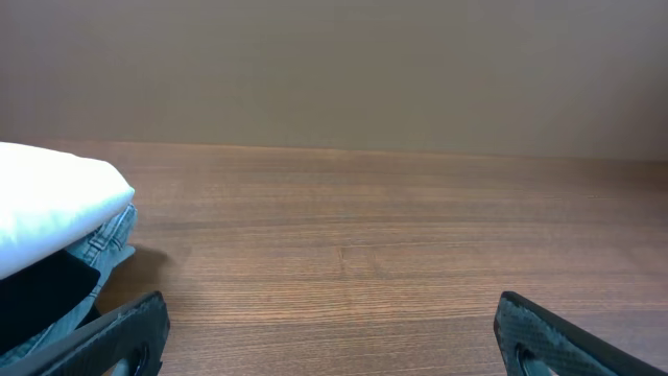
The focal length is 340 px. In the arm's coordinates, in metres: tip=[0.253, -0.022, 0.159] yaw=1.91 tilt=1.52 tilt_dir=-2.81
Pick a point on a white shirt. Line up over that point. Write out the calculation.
White shirt: pixel (47, 213)
Spot straight below the gripper: below the image
Offset right in the image ≈ -0.167 m
Offset up in the image ≈ 0.103 m
Image right, in the arm's axes = (cos(yaw), sin(yaw)) = (cos(1.91), sin(1.91)) = (-0.333, 0.943)
Image up, in the arm's axes = (-sin(yaw), cos(yaw)) = (-0.943, -0.333)
Move = offset right * image right + offset up * image up = -0.167 * (-0.333, 0.943) + 0.103 * (-0.943, -0.333) = (-0.042, -0.192) m
New position = tip + move = (0.253, -0.022) + (-0.042, -0.192) = (0.211, -0.214) m
Length of the move = sqrt((-0.042)^2 + (-0.192)^2) = 0.197 m
Lined up already (within 0.02 m)? 0.197 >= 0.02, so no
